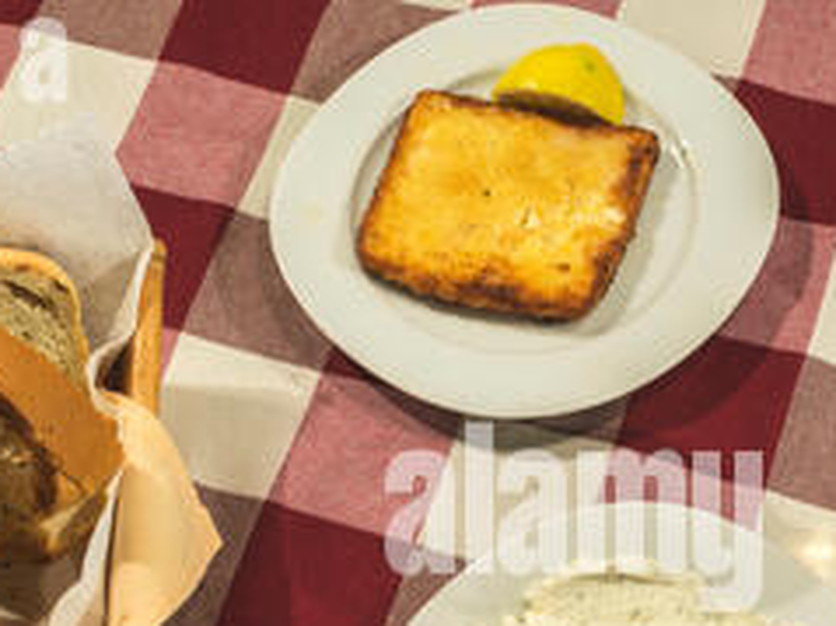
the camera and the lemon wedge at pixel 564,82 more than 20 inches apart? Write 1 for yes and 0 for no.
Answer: 1
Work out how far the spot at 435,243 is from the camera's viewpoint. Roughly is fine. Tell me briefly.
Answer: That's 34 inches.
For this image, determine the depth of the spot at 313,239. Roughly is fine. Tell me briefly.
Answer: Estimated at 34 inches.
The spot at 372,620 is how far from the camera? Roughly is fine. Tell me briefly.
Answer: I'd estimate 33 inches.
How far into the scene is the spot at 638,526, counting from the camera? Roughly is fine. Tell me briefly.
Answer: I'd say 32 inches.
